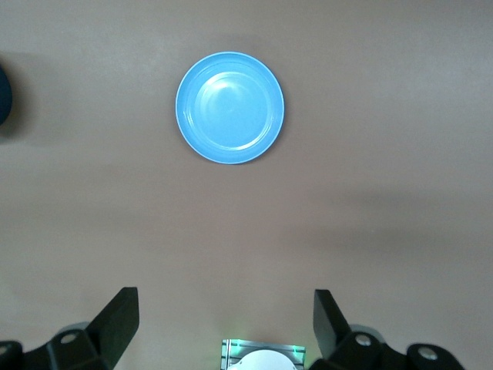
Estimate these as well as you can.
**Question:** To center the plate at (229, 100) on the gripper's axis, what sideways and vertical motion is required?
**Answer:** The gripper should go 1.9cm left and 17.1cm up.

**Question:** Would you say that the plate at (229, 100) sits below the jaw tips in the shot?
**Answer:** No.

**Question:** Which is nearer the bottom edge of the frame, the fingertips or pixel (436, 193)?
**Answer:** The fingertips are closer to the bottom edge than pixel (436, 193).

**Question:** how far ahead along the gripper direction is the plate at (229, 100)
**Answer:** That'd be 40.6cm.

